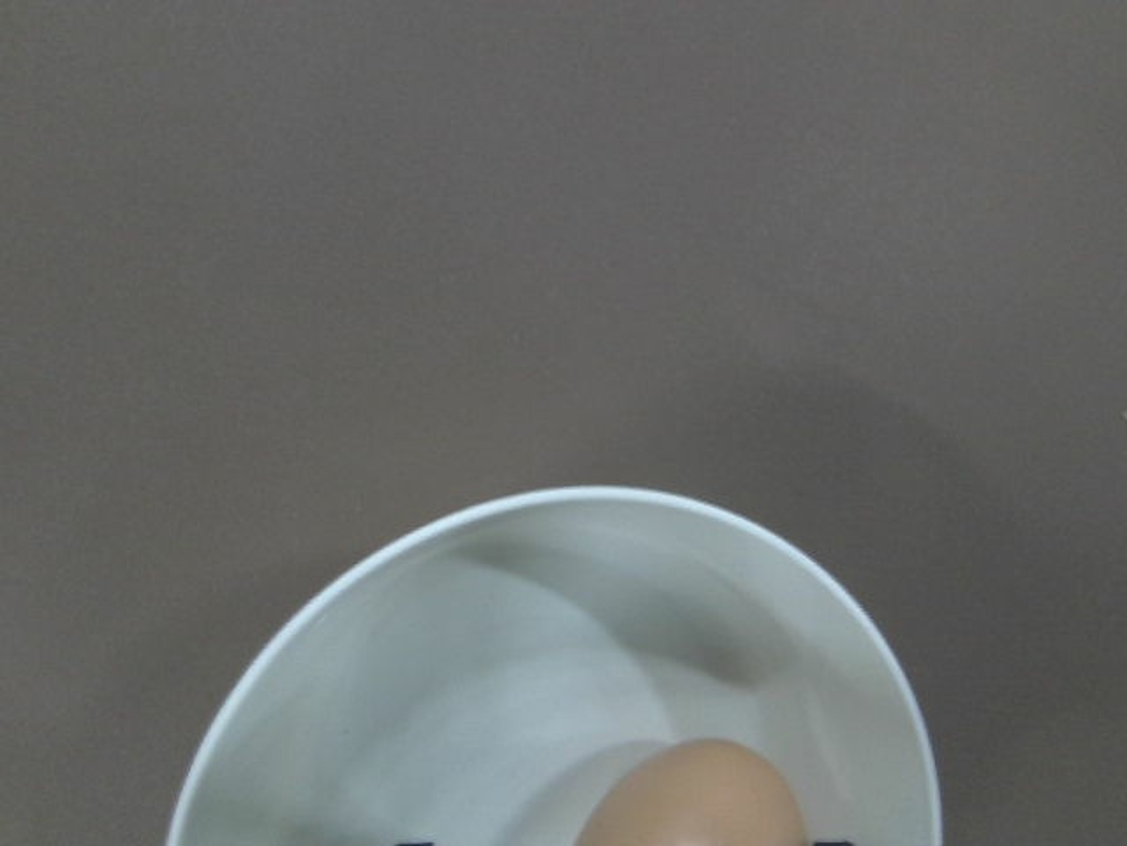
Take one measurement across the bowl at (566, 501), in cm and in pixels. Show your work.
True span ≈ 10.6 cm
Edges: (252, 666), (898, 666)
Span in pixels = 898 − 252 = 646 px
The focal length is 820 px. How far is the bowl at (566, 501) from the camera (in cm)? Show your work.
Depth = focal length × true span ÷ span in pixels = 820 × 10.6 ÷ 646 = 13.5 cm
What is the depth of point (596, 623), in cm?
16.6
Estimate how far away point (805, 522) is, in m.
0.178
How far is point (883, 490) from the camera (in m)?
0.181
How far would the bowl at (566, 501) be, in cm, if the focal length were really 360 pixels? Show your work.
Depth = focal length × true span ÷ span in pixels = 360 × 10.6 ÷ 646 = 5.9 cm
